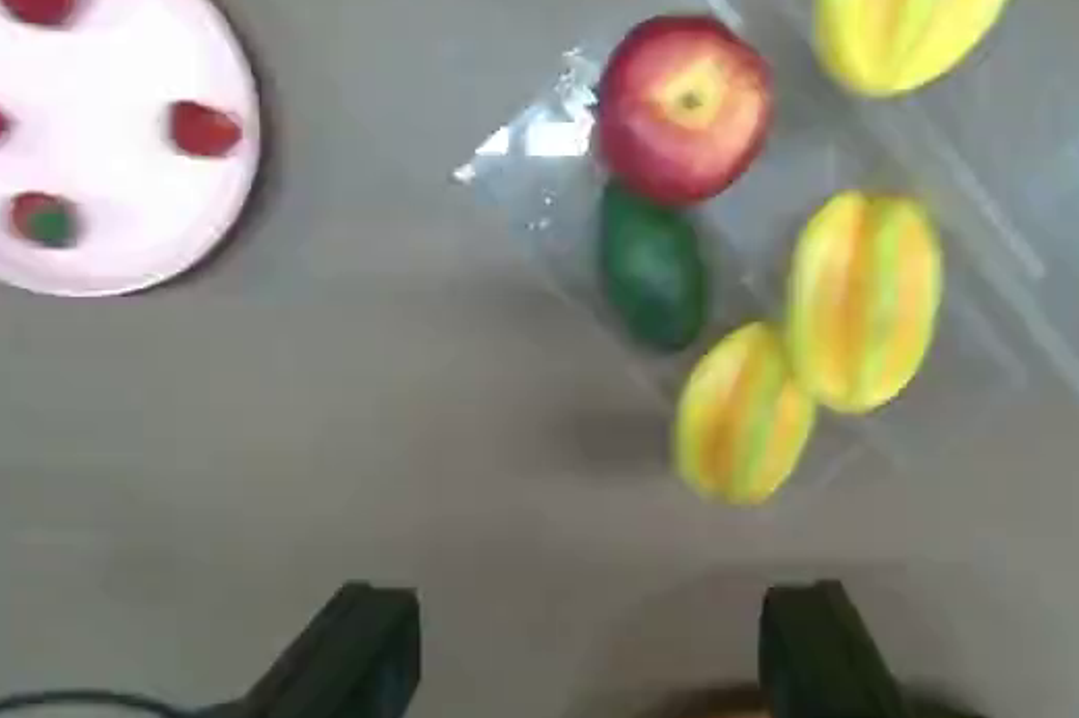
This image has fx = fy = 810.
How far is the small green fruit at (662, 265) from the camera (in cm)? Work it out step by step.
True span ≈ 5.6 cm
Endpoints: (598, 265), (706, 265)
Span in pixels = 706 - 598 = 108 px
Distance from the camera = focal length * true span / span in pixels = 810 * 5.6 / 108 = 42.0 cm
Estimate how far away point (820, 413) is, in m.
0.52
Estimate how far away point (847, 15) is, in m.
0.28
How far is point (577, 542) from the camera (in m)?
0.53
